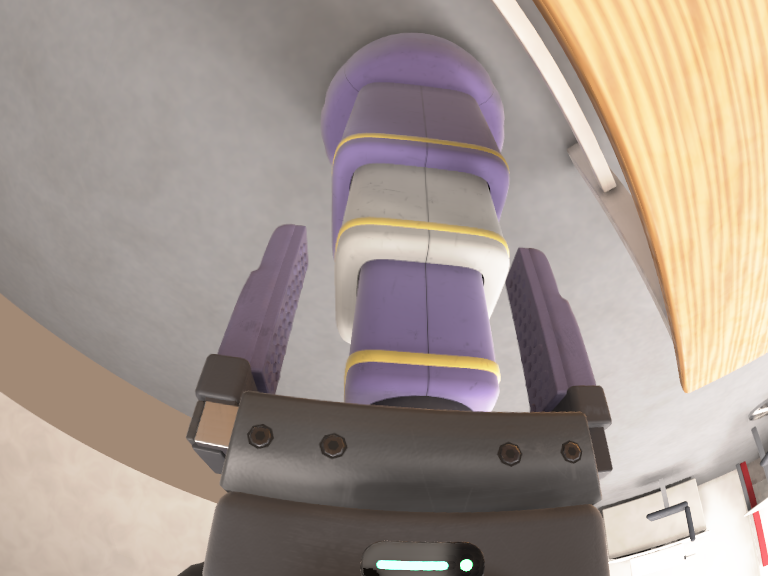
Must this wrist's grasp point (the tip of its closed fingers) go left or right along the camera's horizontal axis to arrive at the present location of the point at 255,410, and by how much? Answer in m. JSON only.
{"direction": "left", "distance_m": 0.032}

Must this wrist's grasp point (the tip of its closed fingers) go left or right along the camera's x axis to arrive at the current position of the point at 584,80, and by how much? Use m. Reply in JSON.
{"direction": "right", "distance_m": 0.131}

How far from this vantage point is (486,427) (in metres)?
0.068

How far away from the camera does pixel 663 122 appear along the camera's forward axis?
0.226 metres

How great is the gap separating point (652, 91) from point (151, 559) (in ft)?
20.012

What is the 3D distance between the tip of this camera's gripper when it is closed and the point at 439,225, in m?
0.306

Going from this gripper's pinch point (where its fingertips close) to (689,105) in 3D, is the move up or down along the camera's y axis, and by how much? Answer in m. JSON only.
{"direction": "up", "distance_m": 0.126}

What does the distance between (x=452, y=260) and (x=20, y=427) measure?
18.447 ft

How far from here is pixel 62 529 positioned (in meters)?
3.003

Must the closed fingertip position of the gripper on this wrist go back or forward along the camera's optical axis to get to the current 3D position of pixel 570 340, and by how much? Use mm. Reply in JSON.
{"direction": "back", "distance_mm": 33}

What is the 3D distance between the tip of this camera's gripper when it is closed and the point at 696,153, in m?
0.286

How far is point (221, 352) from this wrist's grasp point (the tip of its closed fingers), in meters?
0.069

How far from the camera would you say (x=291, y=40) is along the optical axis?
0.820 metres

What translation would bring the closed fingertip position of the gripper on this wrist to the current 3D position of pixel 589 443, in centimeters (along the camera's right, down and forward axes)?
(3.1, 4.2, -6.4)

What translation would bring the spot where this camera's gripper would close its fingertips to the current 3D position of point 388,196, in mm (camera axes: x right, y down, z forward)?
(-4, -98, 333)

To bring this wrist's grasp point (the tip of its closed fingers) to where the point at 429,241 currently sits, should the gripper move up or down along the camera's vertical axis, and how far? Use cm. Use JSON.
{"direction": "up", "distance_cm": 3.8}

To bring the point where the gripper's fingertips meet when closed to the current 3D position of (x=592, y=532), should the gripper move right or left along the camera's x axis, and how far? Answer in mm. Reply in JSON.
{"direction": "right", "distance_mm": 27}

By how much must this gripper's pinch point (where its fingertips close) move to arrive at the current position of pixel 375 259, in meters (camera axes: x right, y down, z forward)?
(-0.018, -0.020, 0.299)

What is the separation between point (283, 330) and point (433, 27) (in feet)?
3.087

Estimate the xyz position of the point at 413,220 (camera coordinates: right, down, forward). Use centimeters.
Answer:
(3.2, -7.4, 42.8)
